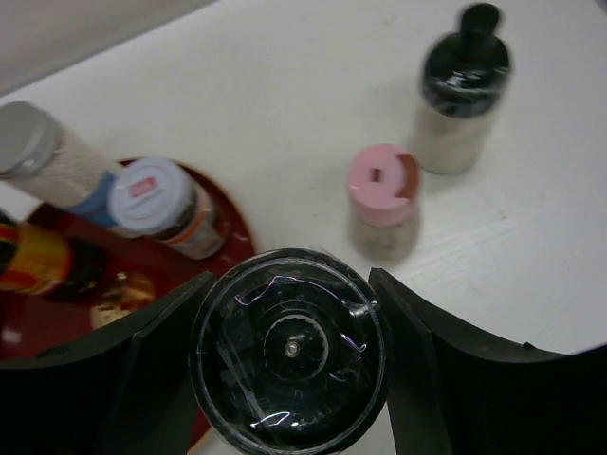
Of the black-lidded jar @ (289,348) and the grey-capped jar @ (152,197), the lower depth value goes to the black-lidded jar.
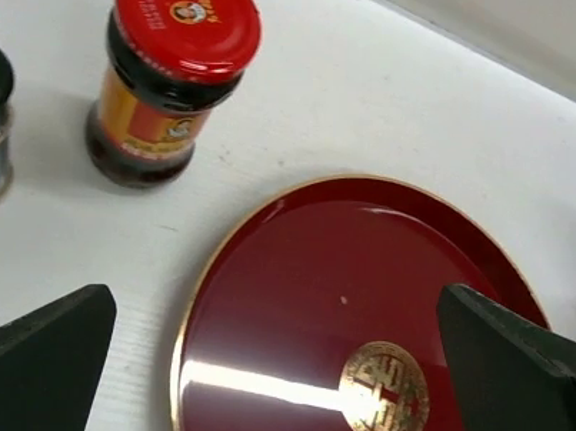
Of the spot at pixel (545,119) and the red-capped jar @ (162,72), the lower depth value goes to the red-capped jar @ (162,72).
